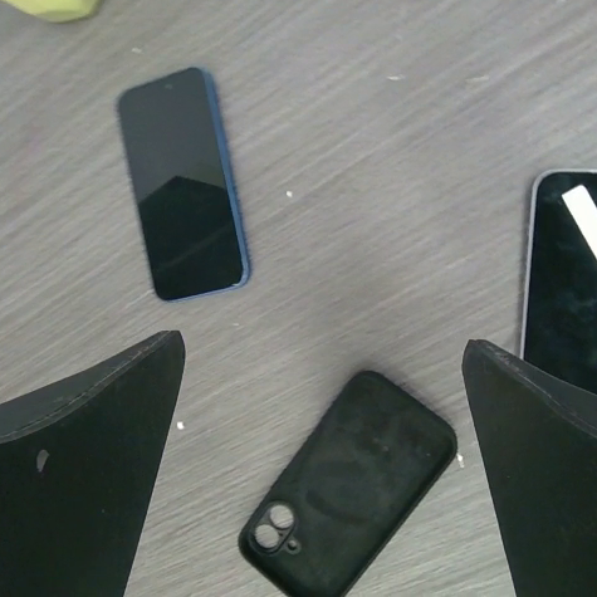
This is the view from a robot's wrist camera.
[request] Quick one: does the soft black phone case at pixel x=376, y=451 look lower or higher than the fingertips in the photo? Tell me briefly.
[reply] In the photo, the soft black phone case at pixel x=376, y=451 appears lower than the fingertips.
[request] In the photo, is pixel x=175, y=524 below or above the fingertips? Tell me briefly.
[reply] In the photo, pixel x=175, y=524 is below the fingertips.
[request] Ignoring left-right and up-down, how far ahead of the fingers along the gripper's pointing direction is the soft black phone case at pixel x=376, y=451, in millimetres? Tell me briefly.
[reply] Still 37 mm.
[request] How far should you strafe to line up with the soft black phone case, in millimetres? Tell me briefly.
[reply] Probably 31 mm right.
